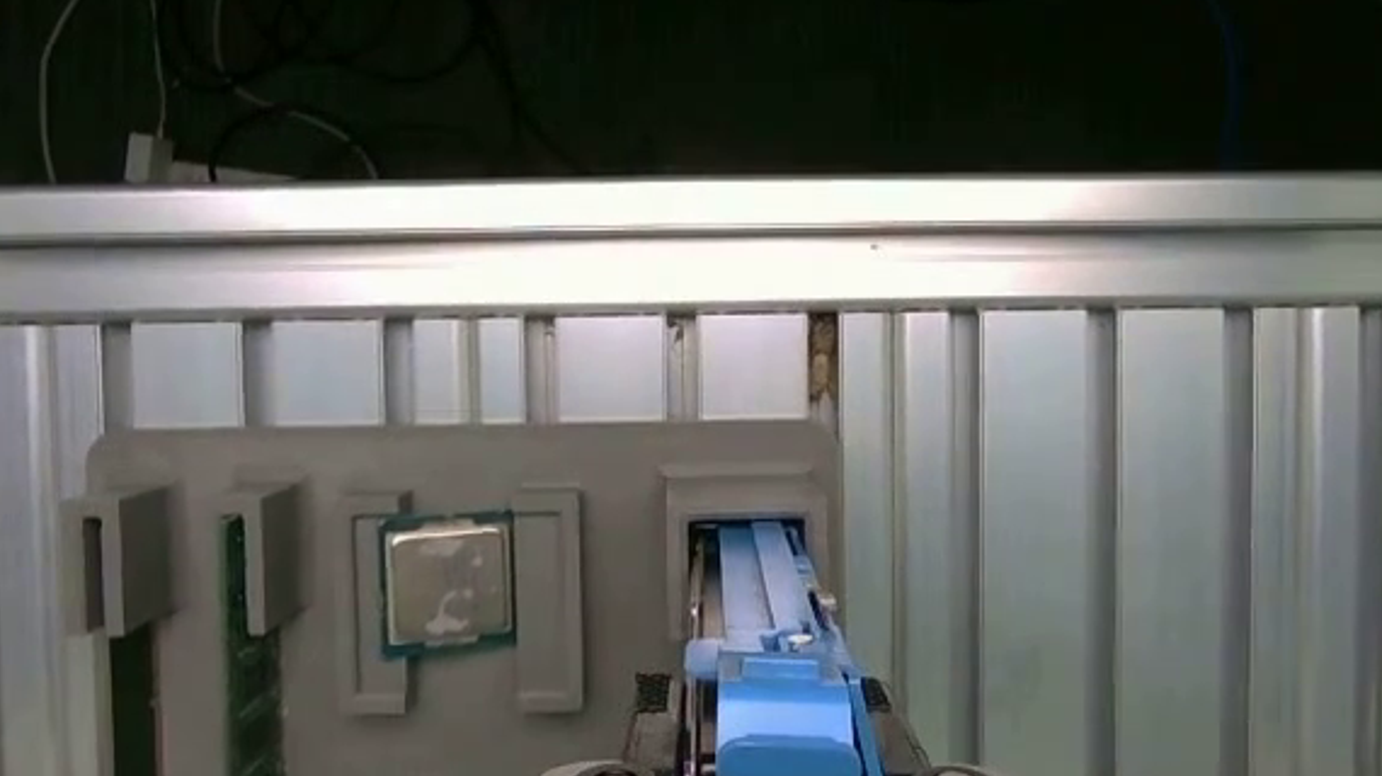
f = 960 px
How wide does the hand have to open to take the chip at pixel x=447, y=585, in inches?
1.3 in
Need to know the nearer one: the grey tray at pixel x=183, y=481 or the disk at pixel x=767, y=605.
the disk
